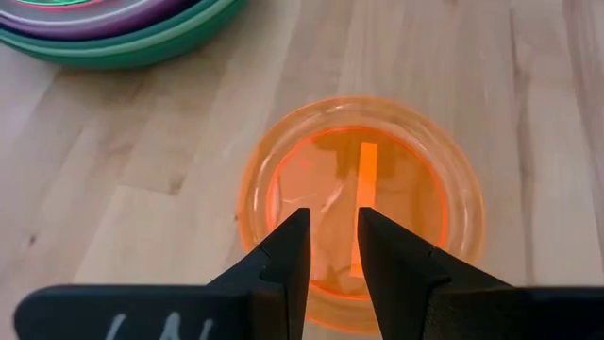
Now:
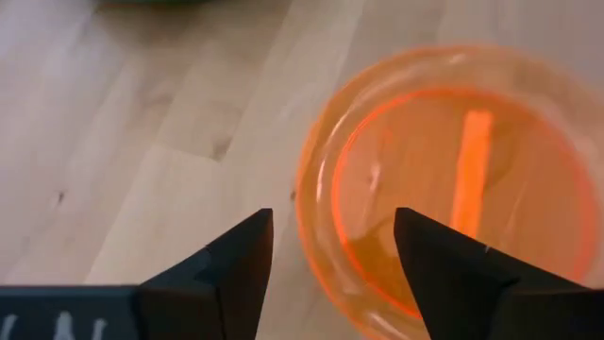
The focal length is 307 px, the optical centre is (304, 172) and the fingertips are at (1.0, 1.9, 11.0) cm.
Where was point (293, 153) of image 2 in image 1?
[235, 184]
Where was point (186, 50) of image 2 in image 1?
[142, 107]
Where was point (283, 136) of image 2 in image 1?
[226, 171]
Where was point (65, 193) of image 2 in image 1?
[37, 235]
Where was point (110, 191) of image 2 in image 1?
[80, 229]
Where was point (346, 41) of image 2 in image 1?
[272, 93]
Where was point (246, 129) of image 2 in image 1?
[197, 168]
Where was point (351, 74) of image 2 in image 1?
[276, 119]
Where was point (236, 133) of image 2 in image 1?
[188, 172]
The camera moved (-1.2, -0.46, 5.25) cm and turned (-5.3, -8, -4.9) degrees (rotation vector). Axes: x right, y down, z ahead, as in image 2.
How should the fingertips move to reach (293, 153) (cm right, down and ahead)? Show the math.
In image 1: (235, 184)
Lens distortion: small
Corrected for the turn = (235, 184) rotated by (5.3, 8, 4.9) degrees = (279, 152)
Disparity in x = 279 - 293 = -14 px
Pixels from centre = 279 - 304 = -25 px
Depth = (focal length · move right - pixels from centre · move ahead) / disparity = (307 · (-1.2) - (-25) · 5.25) / (-14) = (-368.4 - (-131.25)) / (-14) = -237.15 / (-14) = 16.9 cm
Right of the camera = (x - centre x) · depth / focal length = (293 - 304) · 16.9 / 307 = -0.6 cm
Down from the camera = (y - centre y) · depth / focal length = (153 - 172) · 16.9 / 307 = -1.0 cm
From the fingertips = (right, down, depth) - fingertips = (-0.6, -1.0, 16.9) - (1.0, 1.9, 11.0) = (-1.6, -2.9, 5.9) cm
Is that point where the fingertips would close? no
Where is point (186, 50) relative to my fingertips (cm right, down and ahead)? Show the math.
In image 1: (142, 107)
Lens distortion: small
Corrected for the turn = (142, 107) rotated by (5.3, 8, 4.9) degrees = (197, 70)
Disparity in y = 70 - 50 = 20 px
Pixels from centre = 70 - 172 = -102 px
Depth = (focal length · move down - pixels from centre · move ahead) / disparity = (307 · (-0.46) - (-102) · 5.25) / 20 = (-141.22 - (-535.5)) / 20 = 394.28 / 20 = 19.7 cm
Right of the camera ≈ -7.7 cm
Down from the camera ≈ -8.0 cm
From the fingertips = (right, down, depth) - fingertips = (-7.7, -8.0, 19.7) - (1.0, 1.9, 11.0) = (-8.7, -9.9, 8.7) cm
Is that point where the fingertips would close? no
